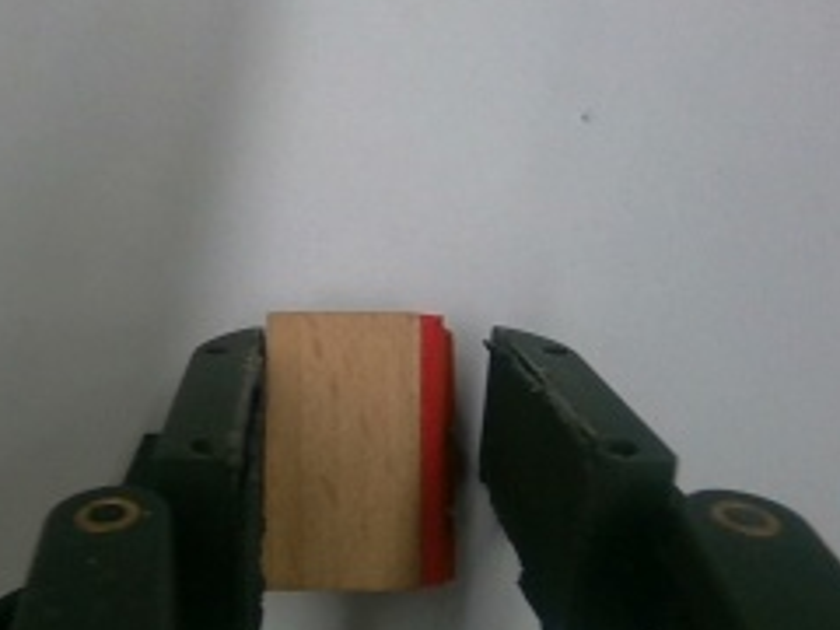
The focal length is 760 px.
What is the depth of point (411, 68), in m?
0.12
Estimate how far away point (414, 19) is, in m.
0.12
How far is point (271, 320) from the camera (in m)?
0.09
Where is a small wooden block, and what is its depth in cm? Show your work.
Position in the image: (355, 365)
Edges: (358, 316), (358, 589)
Apparent span = 589 - 316 = 273 px
Physical span ~ 3.4 cm
Distance = focal length * physical span / apparent span = 760 * 3.4 / 273 = 9.5 cm
